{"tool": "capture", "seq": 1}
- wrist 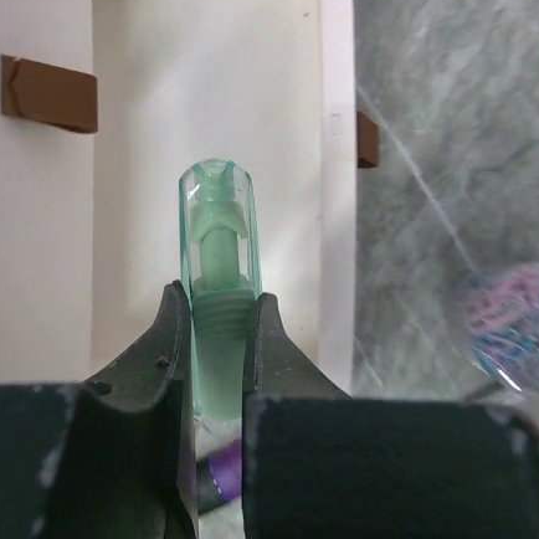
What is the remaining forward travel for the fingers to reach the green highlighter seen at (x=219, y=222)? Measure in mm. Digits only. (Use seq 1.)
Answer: 11
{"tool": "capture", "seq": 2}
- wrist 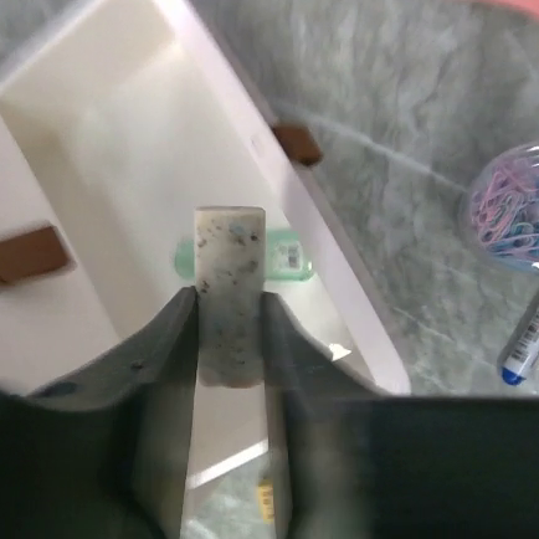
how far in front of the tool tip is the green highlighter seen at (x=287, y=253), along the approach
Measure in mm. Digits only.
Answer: 100
